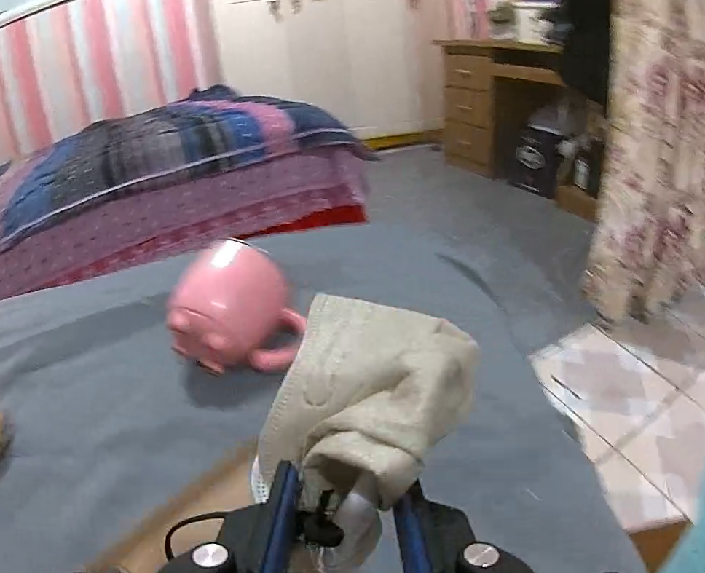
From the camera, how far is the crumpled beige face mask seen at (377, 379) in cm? about 10.8 cm
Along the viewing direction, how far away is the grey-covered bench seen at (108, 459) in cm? about 23.9 cm
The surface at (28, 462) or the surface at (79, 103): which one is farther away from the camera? the surface at (79, 103)
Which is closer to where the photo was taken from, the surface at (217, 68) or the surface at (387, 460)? the surface at (387, 460)
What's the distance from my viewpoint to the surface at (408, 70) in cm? about 273.7 cm
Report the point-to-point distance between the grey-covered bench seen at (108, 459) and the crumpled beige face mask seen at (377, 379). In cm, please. about 22.4 cm
